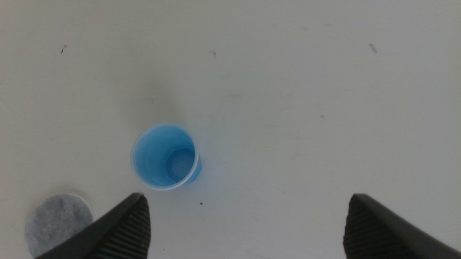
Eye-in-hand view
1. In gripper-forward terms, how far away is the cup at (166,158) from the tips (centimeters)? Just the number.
26.7
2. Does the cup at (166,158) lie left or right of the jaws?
left
